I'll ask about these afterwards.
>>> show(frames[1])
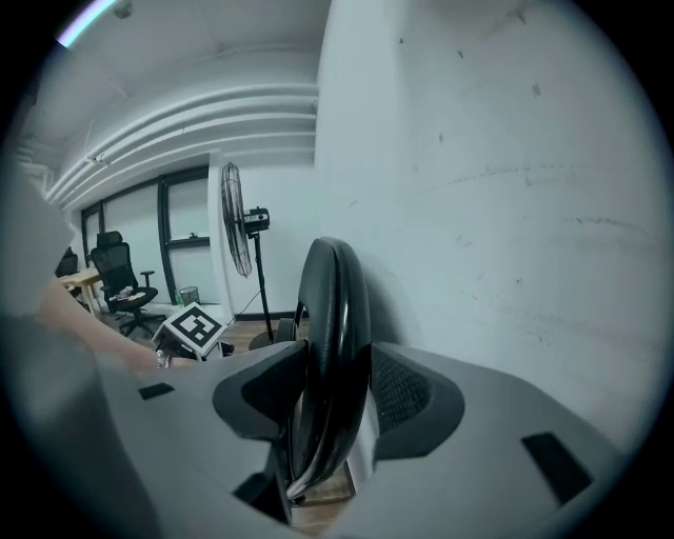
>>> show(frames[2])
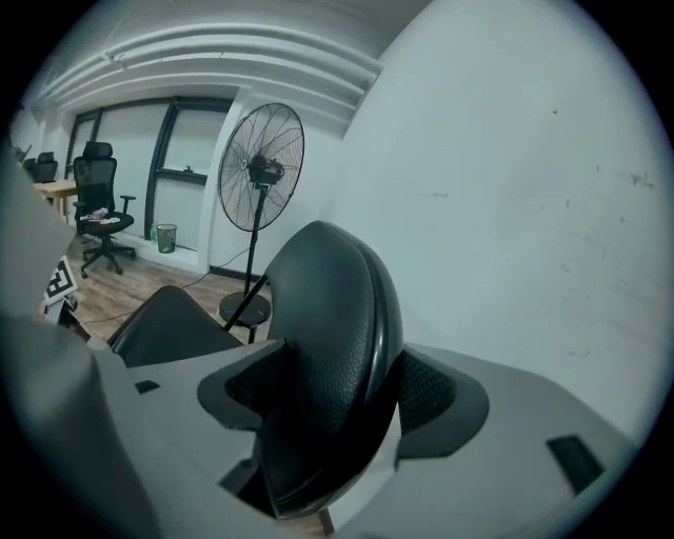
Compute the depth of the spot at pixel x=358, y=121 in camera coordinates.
890 mm.
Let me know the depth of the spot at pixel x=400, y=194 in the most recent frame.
347 mm.
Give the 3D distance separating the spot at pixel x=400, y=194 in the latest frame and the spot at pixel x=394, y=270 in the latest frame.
186 mm.
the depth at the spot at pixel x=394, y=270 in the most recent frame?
317 mm.
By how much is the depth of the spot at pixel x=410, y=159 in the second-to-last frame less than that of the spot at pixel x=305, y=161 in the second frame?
1115 mm.
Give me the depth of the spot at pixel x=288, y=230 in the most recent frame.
1416 mm.
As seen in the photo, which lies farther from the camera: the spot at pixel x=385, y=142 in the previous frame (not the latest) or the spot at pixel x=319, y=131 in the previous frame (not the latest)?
The spot at pixel x=319, y=131 in the previous frame (not the latest).
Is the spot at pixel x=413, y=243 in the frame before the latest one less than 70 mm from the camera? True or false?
False.
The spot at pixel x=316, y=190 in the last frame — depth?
1340 mm.
